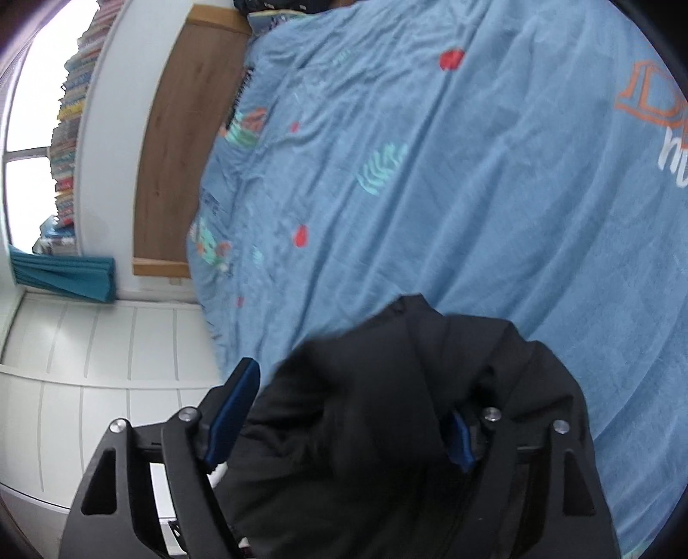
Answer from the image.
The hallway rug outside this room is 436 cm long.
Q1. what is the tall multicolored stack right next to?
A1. The stack is right next to the window.

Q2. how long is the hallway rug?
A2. The hallway rug is 436 cm long.

Q3. Measured from the camera, is the wooden headboard seen at column 181, row 142 farther than the spot at column 253, row 348? Yes or no?
A3. Yes

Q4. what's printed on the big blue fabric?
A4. It has red spots, green leaf shapes and some orange and white lettering.

Q5. which one is more distant the spot at column 140, row 279 or the spot at column 421, row 287
A5. The spot at column 140, row 279

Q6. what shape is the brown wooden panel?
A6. It's a long, flat rectangle.

